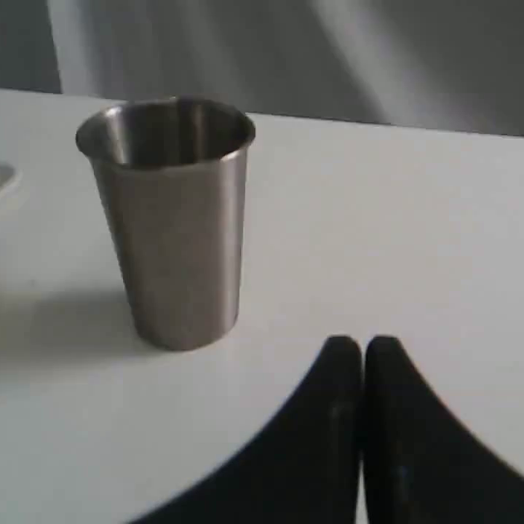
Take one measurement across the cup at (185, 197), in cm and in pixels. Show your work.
Actual span ≈ 13.9 cm
Edges: (155, 101), (228, 331)
Span in the image = √((228 - 155)² + (331 - 101)²) = 241 px
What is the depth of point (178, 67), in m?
1.211
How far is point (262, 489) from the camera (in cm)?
7.0
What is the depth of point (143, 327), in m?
0.376
